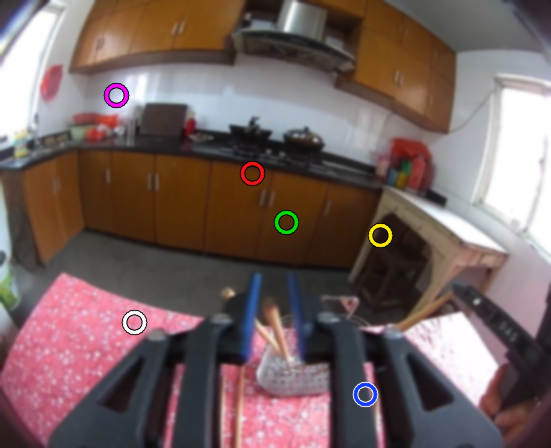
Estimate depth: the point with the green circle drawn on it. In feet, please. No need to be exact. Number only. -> 5
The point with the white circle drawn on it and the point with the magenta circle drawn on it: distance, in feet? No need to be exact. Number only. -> 7
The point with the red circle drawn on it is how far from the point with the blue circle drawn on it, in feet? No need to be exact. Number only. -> 4
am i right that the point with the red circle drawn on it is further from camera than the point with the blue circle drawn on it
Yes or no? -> Yes.
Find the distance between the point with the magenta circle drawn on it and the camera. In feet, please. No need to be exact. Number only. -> 4
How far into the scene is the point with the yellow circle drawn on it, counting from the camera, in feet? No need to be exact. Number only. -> 5
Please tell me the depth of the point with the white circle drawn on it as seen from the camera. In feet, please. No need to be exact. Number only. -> 1
